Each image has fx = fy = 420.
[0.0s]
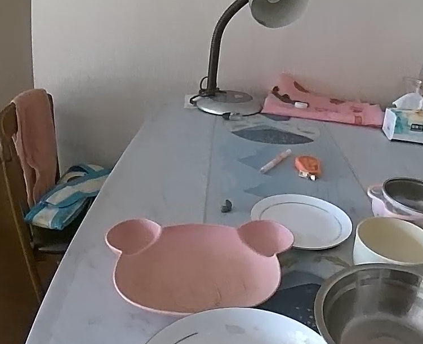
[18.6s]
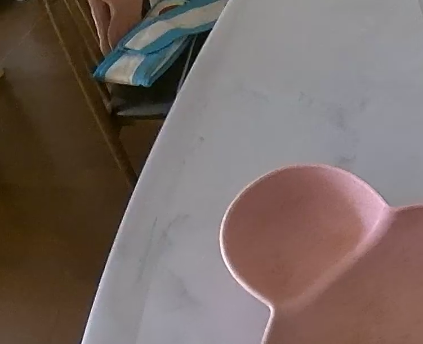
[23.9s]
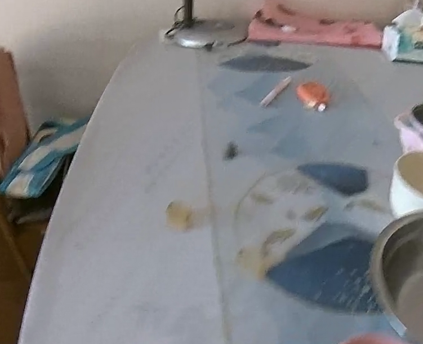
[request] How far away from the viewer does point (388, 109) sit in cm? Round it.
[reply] 69 cm or so.
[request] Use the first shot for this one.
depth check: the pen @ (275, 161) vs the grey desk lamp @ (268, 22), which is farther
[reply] Farther: the grey desk lamp
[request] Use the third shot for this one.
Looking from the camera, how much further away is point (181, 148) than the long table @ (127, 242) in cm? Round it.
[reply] That's about 15 cm.
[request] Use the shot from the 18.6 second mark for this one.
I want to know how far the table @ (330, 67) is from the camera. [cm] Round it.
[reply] About 30 cm from the camera.
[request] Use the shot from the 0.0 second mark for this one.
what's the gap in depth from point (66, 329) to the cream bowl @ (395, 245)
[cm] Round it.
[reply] The cream bowl @ (395, 245) is 11 cm farther back.
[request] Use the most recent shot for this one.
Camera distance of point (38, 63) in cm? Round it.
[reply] Depth: 123 cm.
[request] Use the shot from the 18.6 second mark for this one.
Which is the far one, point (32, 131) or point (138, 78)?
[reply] Point (32, 131) is the farther one.
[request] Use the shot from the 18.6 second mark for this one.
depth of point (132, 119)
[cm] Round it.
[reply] It's 84 cm away.
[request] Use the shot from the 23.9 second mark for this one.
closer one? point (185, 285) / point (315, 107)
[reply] Looks like point (185, 285).
